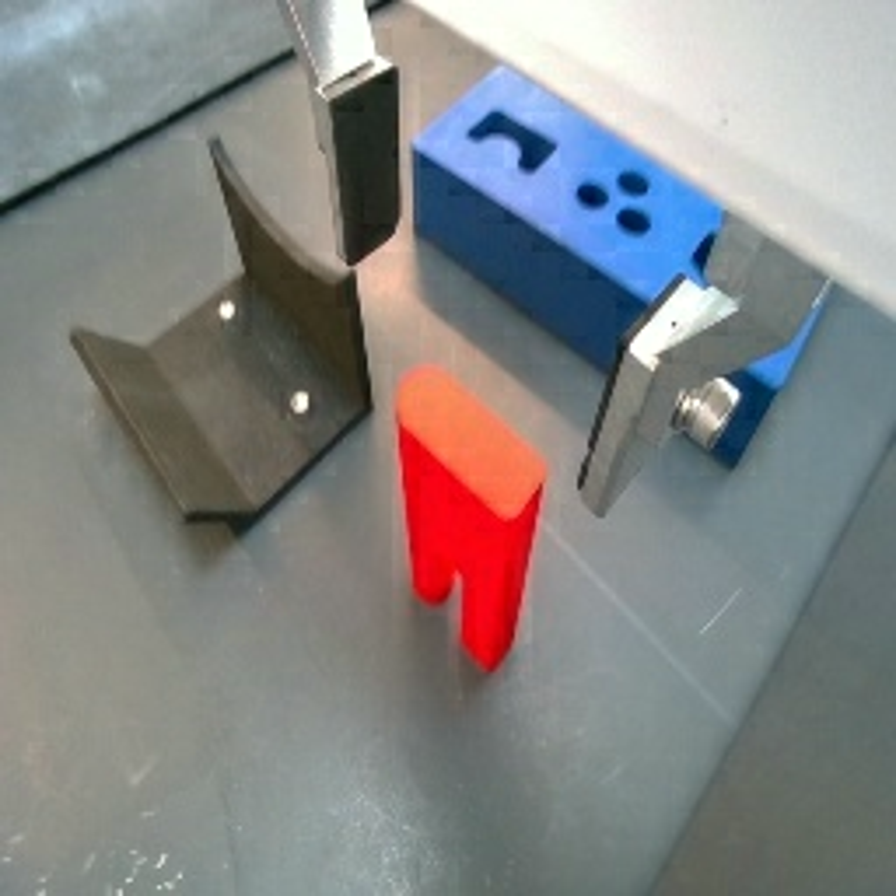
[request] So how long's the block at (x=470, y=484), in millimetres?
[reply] 104 millimetres
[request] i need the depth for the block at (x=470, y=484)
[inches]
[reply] 6.5 inches
